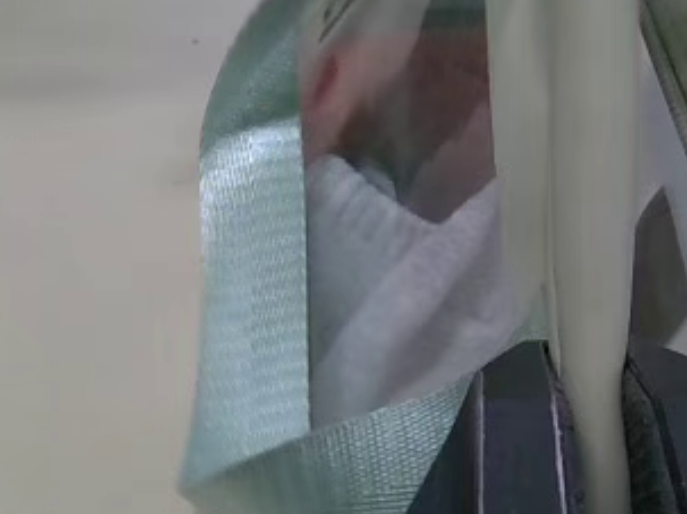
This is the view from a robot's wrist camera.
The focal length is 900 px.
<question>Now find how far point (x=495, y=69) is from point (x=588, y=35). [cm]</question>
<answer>Approx. 1.7 centimeters</answer>
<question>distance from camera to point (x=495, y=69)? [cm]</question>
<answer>Approx. 11.4 centimeters</answer>
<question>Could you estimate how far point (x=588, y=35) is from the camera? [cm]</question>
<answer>Approx. 10.0 centimeters</answer>
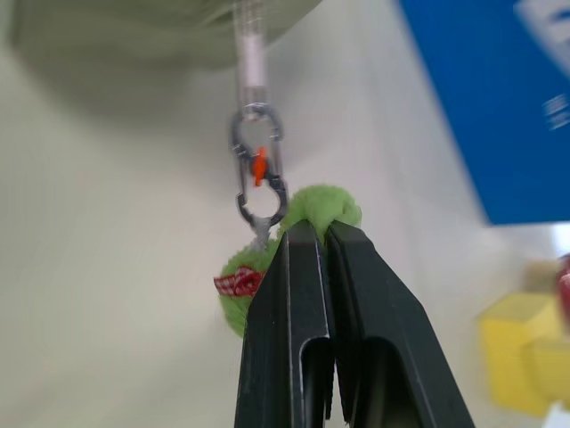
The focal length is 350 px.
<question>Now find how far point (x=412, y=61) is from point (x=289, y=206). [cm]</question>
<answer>Approx. 31.4 centimeters</answer>
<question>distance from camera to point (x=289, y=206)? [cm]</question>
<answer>Approx. 10.9 centimeters</answer>
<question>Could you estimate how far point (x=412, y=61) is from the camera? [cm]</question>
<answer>Approx. 35.3 centimeters</answer>
